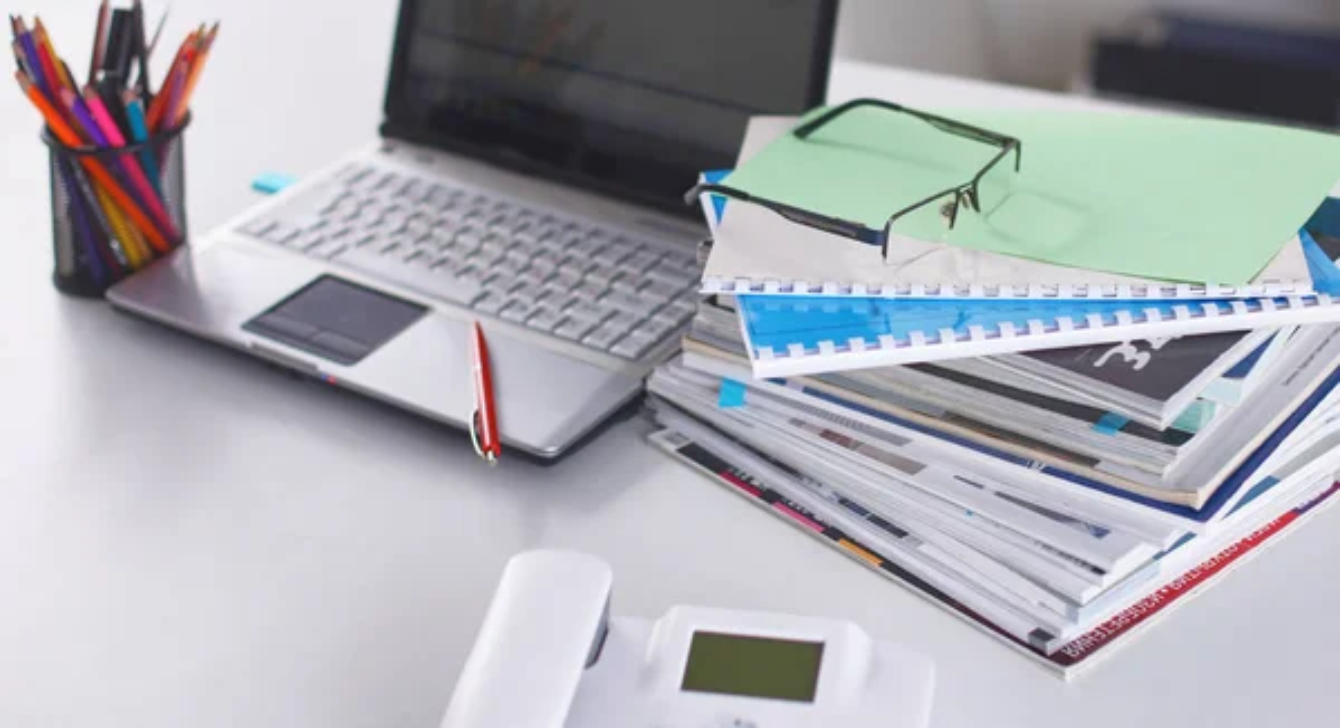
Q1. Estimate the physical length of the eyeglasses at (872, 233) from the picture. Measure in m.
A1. 0.16 metres

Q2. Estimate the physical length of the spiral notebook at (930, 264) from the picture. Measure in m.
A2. 0.28 metres

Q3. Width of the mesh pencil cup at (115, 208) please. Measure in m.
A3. 0.09 metres

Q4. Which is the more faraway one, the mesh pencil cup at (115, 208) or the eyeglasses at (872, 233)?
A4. The mesh pencil cup

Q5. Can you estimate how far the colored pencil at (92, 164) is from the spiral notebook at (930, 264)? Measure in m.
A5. 0.45 metres

